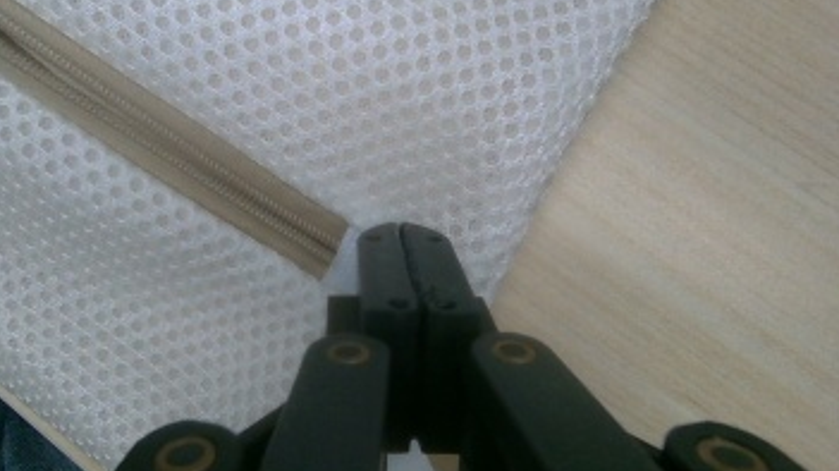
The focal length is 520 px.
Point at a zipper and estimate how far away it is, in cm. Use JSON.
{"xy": [173, 147], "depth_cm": 11.3}
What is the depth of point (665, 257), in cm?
10.8
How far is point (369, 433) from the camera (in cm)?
5.3
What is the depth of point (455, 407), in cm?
7.2
